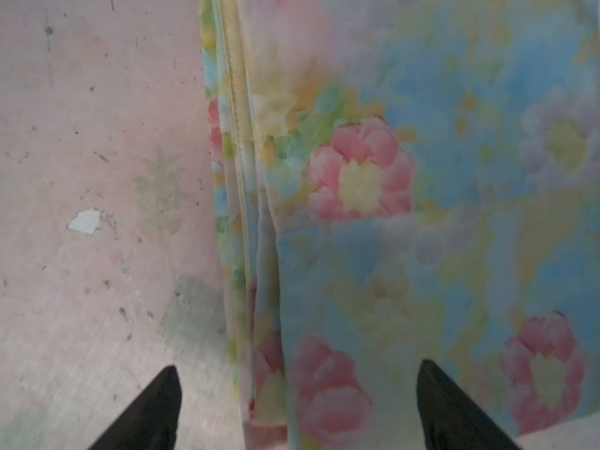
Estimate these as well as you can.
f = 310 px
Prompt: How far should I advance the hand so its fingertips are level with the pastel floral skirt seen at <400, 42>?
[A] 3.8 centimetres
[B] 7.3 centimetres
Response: B

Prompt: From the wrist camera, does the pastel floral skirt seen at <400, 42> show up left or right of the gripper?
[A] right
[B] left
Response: A

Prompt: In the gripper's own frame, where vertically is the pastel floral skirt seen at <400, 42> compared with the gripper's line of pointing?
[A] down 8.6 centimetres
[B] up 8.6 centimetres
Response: B

